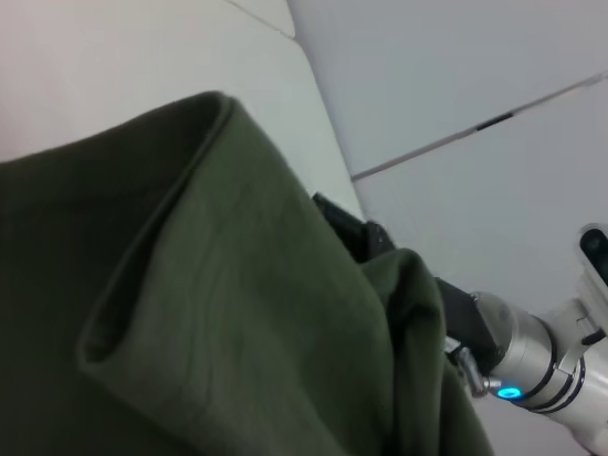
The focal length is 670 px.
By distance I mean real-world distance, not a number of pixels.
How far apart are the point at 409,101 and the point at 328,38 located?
0.418ft

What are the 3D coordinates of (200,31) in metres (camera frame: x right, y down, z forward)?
(-0.087, -0.165, 0.568)

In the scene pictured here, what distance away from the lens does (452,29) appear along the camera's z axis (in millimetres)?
754

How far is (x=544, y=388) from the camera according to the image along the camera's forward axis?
1.365ft

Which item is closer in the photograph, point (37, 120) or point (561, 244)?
point (37, 120)

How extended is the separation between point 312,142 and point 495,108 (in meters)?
0.206

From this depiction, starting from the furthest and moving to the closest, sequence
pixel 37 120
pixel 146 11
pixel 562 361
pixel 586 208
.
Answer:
pixel 586 208 → pixel 146 11 → pixel 562 361 → pixel 37 120

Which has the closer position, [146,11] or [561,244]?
[146,11]

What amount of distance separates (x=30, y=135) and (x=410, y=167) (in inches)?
20.30

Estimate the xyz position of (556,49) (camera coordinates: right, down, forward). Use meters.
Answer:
(0.266, -0.189, 0.715)

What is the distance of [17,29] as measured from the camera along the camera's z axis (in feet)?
1.173

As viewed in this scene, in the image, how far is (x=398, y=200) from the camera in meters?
0.791

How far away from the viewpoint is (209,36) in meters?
0.580

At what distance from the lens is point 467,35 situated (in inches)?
29.48

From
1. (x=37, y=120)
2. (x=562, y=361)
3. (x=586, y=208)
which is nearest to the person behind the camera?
(x=37, y=120)

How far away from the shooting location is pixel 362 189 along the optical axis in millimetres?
806

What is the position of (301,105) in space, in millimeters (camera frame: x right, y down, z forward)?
(-3, -134, 734)

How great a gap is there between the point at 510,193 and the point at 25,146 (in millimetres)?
548

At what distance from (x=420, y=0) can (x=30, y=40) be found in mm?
513

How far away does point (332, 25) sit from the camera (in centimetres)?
80.8

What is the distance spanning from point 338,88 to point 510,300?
12.50 inches

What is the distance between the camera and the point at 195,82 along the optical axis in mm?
523

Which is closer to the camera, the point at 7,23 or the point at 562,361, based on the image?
the point at 7,23
